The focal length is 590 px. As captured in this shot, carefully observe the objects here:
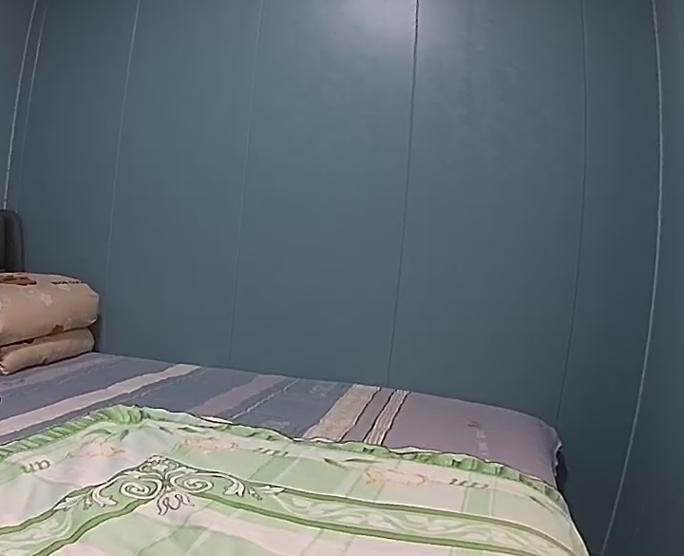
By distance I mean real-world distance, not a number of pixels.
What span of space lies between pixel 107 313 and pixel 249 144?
907mm

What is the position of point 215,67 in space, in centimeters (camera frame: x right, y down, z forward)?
(-47.2, -86.8, 221.0)

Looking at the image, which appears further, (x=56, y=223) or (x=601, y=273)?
(x=56, y=223)

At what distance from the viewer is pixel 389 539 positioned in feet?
2.235

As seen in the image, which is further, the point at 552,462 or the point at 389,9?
the point at 389,9

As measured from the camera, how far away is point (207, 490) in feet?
2.624

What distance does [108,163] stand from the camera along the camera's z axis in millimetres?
2327

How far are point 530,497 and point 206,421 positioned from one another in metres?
0.718

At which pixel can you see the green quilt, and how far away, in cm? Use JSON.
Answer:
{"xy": [179, 516], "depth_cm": 70.5}

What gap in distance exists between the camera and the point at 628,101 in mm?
1799

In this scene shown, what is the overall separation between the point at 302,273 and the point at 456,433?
88.9 centimetres

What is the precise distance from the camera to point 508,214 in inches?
74.88

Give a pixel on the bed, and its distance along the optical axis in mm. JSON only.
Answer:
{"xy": [370, 468], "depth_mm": 945}

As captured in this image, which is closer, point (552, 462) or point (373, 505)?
point (373, 505)

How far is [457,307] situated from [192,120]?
1.238 m

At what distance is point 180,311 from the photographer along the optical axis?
221.0 centimetres

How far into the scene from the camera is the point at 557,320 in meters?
1.842

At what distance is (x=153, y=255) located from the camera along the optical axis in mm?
2249

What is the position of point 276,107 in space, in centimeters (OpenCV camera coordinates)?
(-22.5, -64.8, 213.3)
